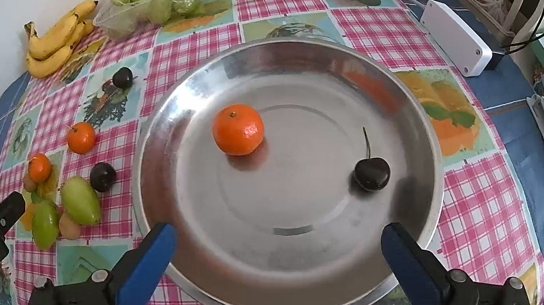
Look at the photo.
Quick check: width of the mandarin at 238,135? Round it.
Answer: ~4 centimeters
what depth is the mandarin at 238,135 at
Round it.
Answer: ~18 centimeters
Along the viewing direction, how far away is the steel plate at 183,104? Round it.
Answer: ~21 centimeters
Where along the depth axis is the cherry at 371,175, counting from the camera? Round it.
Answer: ~16 centimeters
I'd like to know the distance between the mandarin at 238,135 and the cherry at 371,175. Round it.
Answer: ~10 centimeters
